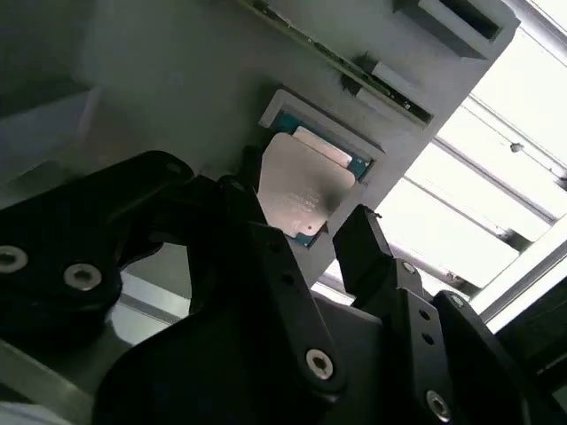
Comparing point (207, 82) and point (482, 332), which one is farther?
point (207, 82)

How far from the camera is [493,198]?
7.41 inches

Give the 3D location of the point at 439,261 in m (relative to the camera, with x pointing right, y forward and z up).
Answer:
(0.092, 0.206, -0.029)

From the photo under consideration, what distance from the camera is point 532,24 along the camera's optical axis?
0.150 meters

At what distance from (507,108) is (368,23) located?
0.081 m

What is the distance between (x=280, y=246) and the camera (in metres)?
0.089

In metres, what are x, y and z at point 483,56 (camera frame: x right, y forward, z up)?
(0.073, 0.127, 0.057)

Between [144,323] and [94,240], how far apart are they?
17.9 cm

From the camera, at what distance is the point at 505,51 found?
0.155m

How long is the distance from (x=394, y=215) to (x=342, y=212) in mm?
32

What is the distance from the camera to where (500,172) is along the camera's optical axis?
7.15 inches

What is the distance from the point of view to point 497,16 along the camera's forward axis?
0.122m

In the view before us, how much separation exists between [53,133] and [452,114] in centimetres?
17.0

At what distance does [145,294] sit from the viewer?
215mm

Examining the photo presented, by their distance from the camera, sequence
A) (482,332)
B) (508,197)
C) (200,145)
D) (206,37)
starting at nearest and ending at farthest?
(482,332), (206,37), (200,145), (508,197)

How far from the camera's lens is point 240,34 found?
0.144m

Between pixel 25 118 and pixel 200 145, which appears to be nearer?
pixel 25 118

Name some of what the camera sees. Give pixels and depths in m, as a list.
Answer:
- cpu [301,188]: 0.160 m
